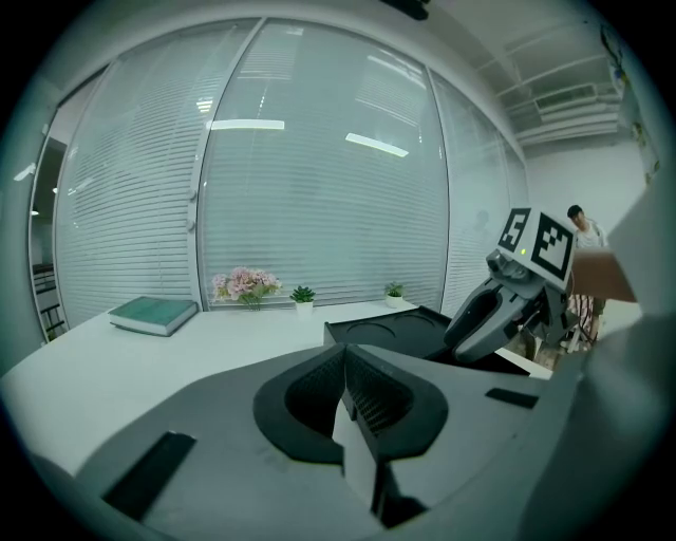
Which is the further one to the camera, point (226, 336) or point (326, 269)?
point (326, 269)

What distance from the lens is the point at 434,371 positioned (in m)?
0.06

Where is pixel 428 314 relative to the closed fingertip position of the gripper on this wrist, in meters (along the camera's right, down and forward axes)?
(0.192, 0.048, 0.219)

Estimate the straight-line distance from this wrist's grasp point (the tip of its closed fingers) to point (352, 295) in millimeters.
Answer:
494

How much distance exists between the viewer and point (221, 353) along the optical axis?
0.866 ft

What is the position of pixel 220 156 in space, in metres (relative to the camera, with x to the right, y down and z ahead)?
(-0.394, -0.372, 0.386)

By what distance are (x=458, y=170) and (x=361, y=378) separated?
1.14 m

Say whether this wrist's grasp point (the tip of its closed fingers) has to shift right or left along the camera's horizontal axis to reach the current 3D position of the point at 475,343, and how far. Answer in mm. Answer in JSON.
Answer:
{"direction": "right", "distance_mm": 138}

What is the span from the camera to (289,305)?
20.69 inches

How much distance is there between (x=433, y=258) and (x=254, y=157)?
2.797 feet

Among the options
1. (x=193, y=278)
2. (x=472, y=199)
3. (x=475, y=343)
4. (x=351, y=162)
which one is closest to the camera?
(x=475, y=343)

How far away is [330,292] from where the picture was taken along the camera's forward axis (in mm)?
571

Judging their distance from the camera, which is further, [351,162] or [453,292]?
[453,292]

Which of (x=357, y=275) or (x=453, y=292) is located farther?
(x=453, y=292)

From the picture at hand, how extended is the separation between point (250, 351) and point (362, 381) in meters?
0.31

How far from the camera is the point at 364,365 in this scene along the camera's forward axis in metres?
0.09

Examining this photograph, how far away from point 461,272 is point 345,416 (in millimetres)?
963

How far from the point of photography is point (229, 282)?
401 mm

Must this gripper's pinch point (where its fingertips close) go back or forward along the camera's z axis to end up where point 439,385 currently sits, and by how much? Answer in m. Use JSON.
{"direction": "back", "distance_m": 0.057}

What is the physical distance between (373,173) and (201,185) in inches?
24.11

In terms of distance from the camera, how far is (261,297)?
1.523 feet

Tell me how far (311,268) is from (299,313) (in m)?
0.16

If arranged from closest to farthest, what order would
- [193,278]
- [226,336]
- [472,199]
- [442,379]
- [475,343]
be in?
[442,379] < [475,343] < [226,336] < [193,278] < [472,199]

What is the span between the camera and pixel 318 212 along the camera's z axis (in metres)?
0.52

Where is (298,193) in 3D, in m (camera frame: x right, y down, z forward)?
(-0.138, -0.251, 0.489)

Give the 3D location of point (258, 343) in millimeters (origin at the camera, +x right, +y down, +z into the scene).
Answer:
(-185, 168, 318)

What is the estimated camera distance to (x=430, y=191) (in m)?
0.66
